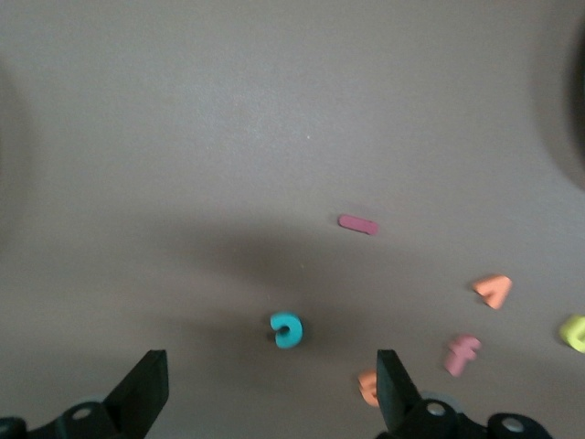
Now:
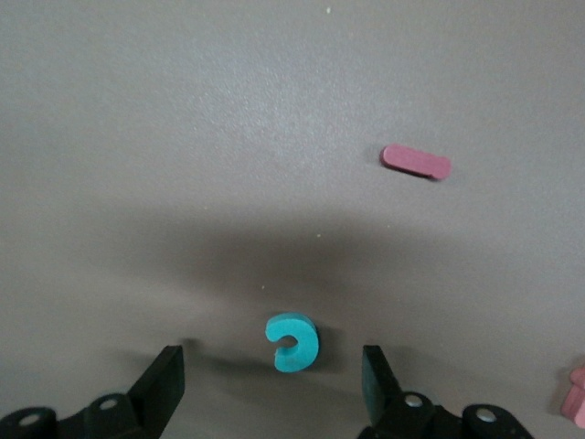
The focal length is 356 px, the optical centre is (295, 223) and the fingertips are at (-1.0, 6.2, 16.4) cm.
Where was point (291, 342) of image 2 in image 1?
[286, 329]
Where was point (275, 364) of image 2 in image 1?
[276, 343]
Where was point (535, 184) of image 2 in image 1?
[426, 235]
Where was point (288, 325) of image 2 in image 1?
[284, 319]
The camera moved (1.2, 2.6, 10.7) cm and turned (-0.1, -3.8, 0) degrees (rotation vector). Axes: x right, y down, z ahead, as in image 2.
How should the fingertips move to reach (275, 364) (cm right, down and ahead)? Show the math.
In image 1: (276, 343)
Lens distortion: small
With the camera's turn undone = (276, 343) rotated by (0.1, 3.8, 0) degrees = (300, 342)
Shift in x = 300 - 275 = 25 px
Pixels from centre = 300 - 295 = 5 px
Depth = (focal length * move right - pixels from centre * move ahead) / shift = (356 * 1.2 - 5 * 10.7) / 25 = (427.2 - 53.5) / 25 = 373.7 / 25 = 14.9 cm
Right of the camera = (x - centre x) * depth / focal length = (275 - 295) * 14.9 / 356 = -0.8 cm
Down from the camera = (y - centre y) * depth / focal length = (364 - 223) * 14.9 / 356 = 5.9 cm
Offset = (right, down, depth) - fingertips = (-0.8, 5.9, 14.9) - (-1.0, 6.2, 16.4) = (0.2, -0.3, -1.5) cm
Between the fingers? yes
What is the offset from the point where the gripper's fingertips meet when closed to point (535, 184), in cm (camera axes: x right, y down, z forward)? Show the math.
In image 1: (426, 235)
Lens distortion: small
With the camera's turn undone = (426, 235) rotated by (0.1, 3.8, 0) degrees = (454, 235)
Shift in x = 454 - 535 = -81 px
Pixels from centre = 454 - 295 = 159 px
Depth = (focal length * move right - pixels from centre * move ahead) / shift = (356 * 1.2 - 159 * 10.7) / (-81) = (427.2 - 1701.3) / (-81) = -1274.1 / (-81) = 15.7 cm
Right of the camera = (x - centre x) * depth / focal length = (535 - 295) * 15.7 / 356 = 10.6 cm
Down from the camera = (y - centre y) * depth / focal length = (184 - 223) * 15.7 / 356 = -1.7 cm
Offset = (right, down, depth) - fingertips = (10.6, -1.7, 15.7) - (-1.0, 6.2, 16.4) = (11.6, -7.9, -0.7) cm
Between the fingers? no
